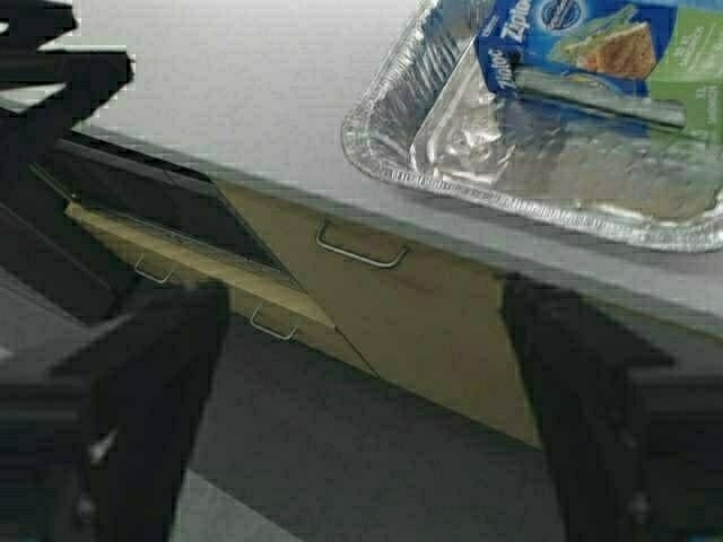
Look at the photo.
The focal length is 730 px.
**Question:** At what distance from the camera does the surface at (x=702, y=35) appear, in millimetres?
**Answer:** It's roughly 493mm from the lens.

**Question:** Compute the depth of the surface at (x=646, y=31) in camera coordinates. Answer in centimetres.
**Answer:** That's 50.8cm.

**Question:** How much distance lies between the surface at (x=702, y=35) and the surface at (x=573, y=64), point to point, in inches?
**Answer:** I get 3.4in.

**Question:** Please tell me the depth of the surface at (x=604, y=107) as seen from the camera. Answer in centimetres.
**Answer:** It's roughly 53.2cm from the lens.

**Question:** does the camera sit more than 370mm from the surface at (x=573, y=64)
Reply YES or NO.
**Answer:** YES

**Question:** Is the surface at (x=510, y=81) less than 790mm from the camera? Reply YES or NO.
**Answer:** YES

